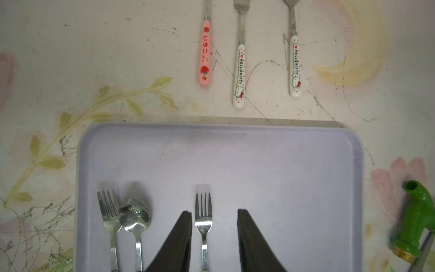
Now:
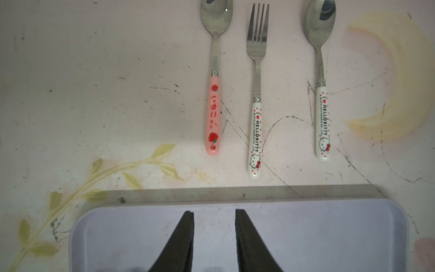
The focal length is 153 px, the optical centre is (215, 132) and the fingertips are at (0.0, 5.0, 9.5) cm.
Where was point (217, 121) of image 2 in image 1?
[208, 57]
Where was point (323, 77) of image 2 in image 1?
[296, 30]
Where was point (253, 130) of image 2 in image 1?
[238, 67]
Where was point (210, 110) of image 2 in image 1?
[202, 47]
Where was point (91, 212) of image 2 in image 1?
[97, 128]
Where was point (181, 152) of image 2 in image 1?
[177, 85]
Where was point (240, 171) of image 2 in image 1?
[226, 103]
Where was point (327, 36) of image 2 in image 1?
out of view
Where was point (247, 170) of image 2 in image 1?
[233, 102]
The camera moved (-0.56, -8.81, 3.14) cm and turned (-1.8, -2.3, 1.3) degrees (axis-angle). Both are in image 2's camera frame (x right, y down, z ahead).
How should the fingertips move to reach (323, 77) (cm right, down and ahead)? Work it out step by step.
Same point in image 1: (296, 30)
Lens distortion: small, but non-square pixels can throw off triangulation
Estimated depth ≈ 17.8 cm
Right of the camera ≈ 12.7 cm
Down from the camera ≈ -6.1 cm
From the fingertips = (right, down, depth) - fingertips = (12.7, -6.1, 17.8) - (0.0, 5.0, 9.5) = (12.7, -11.1, 8.3) cm
Between the fingers? no
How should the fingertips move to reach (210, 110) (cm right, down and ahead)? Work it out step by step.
Same point in image 1: (202, 47)
Lens distortion: small, but non-square pixels can throw off triangulation
Estimated depth ≈ 16.8 cm
Right of the camera = (x - centre x) * depth / focal length = (210 - 215) * 16.8 / 153 = -0.5 cm
Down from the camera = (y - centre y) * depth / focal length = (110 - 132) * 16.8 / 153 = -2.4 cm
From the fingertips = (right, down, depth) - fingertips = (-0.5, -2.4, 16.8) - (0.0, 5.0, 9.5) = (-0.5, -7.4, 7.3) cm
Between the fingers? no
